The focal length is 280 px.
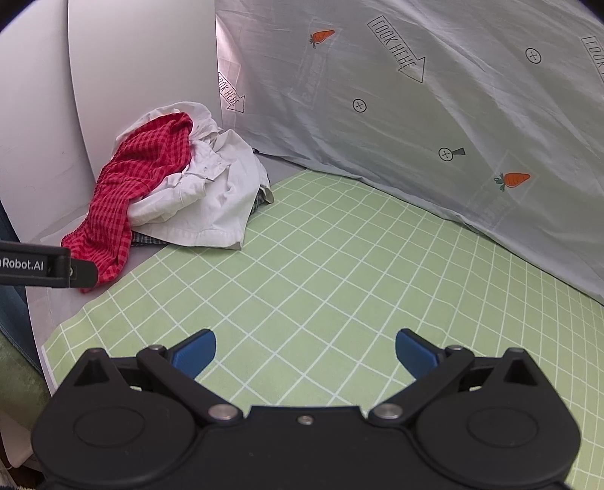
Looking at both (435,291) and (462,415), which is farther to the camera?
(435,291)

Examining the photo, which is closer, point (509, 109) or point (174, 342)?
point (174, 342)

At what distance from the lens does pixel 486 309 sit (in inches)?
13.67

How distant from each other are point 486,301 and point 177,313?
43.4cm

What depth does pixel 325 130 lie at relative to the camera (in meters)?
0.59

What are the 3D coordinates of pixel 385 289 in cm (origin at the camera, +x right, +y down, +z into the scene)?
(10.5, 4.0, 36.9)

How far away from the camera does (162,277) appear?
36.6 centimetres

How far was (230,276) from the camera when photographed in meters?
0.37

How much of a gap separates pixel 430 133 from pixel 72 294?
0.68 meters

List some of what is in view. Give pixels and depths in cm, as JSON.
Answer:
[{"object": "mat", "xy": [340, 271], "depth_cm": 39.2}, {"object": "shorts", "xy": [125, 196], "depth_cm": 36.2}]

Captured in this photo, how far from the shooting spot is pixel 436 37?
328mm

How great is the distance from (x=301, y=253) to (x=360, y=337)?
15.9 cm

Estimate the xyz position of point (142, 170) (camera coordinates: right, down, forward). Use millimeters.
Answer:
(-313, -171, 447)

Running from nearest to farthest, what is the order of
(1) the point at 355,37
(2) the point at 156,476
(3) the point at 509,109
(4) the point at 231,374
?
1. (2) the point at 156,476
2. (4) the point at 231,374
3. (3) the point at 509,109
4. (1) the point at 355,37

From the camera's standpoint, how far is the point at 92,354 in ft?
0.23

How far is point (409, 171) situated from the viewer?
0.53 meters

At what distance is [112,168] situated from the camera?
43.6 cm

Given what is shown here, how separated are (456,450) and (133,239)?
1.606 ft
